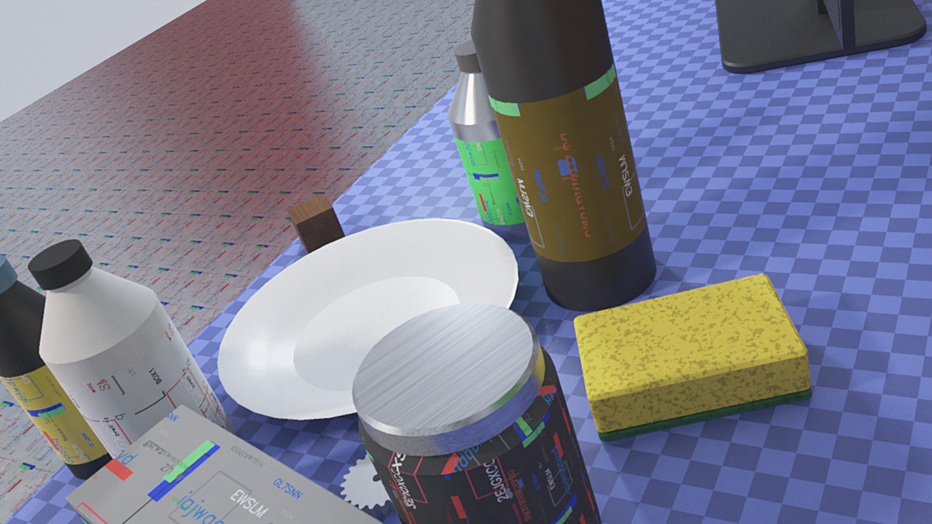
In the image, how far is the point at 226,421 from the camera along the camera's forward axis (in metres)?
0.55

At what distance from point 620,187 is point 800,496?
203 mm

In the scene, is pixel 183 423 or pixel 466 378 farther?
pixel 183 423

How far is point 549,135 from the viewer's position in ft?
1.62

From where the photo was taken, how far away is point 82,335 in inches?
18.59

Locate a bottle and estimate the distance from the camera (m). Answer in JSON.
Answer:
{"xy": [115, 349], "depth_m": 0.476}

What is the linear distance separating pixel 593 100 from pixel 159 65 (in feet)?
16.06

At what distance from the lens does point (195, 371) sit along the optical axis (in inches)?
20.75

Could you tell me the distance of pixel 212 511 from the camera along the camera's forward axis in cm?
40.1

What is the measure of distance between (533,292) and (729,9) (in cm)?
46.0

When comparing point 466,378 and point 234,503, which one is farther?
point 234,503

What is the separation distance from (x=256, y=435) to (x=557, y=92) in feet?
0.93

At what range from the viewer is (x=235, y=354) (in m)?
0.60

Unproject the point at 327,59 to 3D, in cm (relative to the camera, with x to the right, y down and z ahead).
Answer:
(-65.5, -95.8, 411.5)

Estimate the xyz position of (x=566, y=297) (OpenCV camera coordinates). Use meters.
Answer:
(0.065, 0.023, 0.563)

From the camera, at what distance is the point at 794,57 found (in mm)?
760

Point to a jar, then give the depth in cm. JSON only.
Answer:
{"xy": [471, 422], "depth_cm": 33.1}

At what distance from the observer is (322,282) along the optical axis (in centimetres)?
66.5

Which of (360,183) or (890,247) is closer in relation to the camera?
(890,247)
